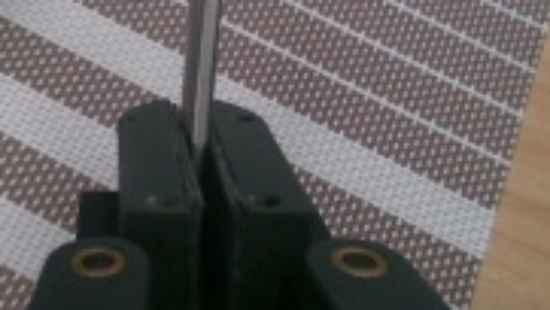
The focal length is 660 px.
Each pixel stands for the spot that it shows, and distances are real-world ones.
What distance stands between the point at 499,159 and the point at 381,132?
0.027 m

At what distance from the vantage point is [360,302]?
0.071 meters

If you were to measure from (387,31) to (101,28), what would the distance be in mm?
66

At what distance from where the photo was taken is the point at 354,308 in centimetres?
7.0

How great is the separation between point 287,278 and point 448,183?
0.262ft

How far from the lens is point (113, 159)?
13.1 centimetres

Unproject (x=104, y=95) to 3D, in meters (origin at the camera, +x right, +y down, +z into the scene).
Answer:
(-0.036, -0.012, 0.134)

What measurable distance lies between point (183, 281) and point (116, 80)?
68 millimetres

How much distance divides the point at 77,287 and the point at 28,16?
0.283 ft

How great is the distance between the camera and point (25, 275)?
119 millimetres

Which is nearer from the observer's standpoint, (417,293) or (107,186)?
(417,293)

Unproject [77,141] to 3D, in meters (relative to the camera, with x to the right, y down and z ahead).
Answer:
(-0.040, -0.003, 0.129)

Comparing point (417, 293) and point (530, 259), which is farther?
point (530, 259)

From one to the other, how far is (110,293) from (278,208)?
0.023 m

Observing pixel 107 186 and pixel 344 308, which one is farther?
pixel 107 186

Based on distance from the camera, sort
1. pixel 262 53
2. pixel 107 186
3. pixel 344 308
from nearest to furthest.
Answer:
pixel 344 308, pixel 107 186, pixel 262 53

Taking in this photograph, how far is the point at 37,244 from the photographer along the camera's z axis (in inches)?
4.76

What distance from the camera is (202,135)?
94mm

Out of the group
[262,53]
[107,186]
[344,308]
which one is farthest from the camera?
[262,53]

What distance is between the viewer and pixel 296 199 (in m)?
0.083

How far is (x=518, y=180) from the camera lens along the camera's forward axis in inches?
6.27

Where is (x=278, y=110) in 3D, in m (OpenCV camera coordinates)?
(0.000, -0.010, 0.146)

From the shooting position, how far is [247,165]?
8.9cm
